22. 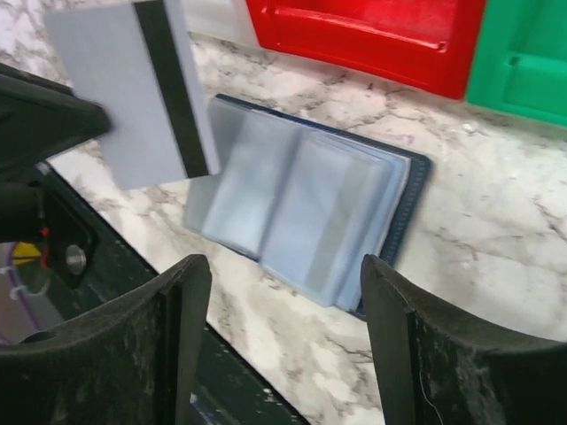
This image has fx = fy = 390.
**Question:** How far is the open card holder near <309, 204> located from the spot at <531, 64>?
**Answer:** about 13.3 cm

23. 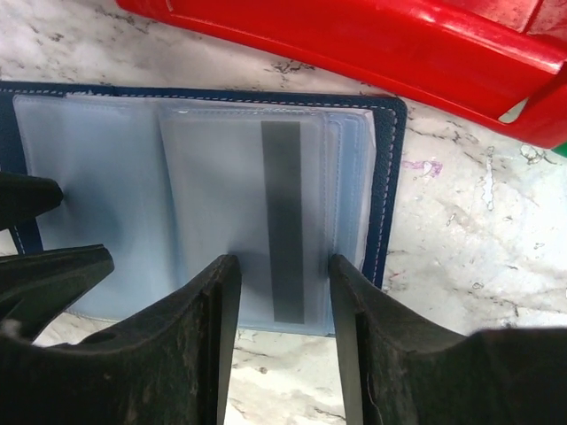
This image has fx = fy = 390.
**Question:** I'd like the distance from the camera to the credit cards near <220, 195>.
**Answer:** about 14.3 cm

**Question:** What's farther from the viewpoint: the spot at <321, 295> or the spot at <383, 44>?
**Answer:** the spot at <321, 295>

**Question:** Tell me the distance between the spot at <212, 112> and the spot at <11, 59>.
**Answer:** about 7.9 cm

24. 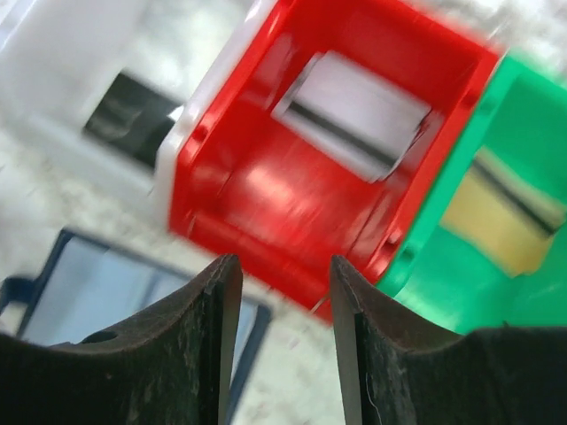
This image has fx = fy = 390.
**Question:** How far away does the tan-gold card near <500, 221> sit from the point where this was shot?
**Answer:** about 26.2 cm

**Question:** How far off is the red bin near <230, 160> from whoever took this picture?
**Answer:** about 25.0 cm

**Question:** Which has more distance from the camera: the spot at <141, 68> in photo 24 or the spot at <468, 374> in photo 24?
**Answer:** the spot at <141, 68> in photo 24

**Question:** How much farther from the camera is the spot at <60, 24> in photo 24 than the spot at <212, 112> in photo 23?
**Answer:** 9.7 cm

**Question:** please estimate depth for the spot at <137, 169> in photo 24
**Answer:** about 27.6 cm

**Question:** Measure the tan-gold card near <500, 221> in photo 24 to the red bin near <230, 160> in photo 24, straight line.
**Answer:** about 19.1 cm

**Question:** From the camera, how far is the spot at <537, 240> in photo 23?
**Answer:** about 13.9 cm

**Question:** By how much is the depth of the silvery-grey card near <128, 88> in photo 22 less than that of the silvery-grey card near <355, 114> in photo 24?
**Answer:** 10.1 cm

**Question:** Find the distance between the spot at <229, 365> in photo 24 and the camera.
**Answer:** about 12.7 cm

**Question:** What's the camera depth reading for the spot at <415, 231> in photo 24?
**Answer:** about 19.0 cm

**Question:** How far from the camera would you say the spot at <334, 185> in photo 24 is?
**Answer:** about 27.1 cm

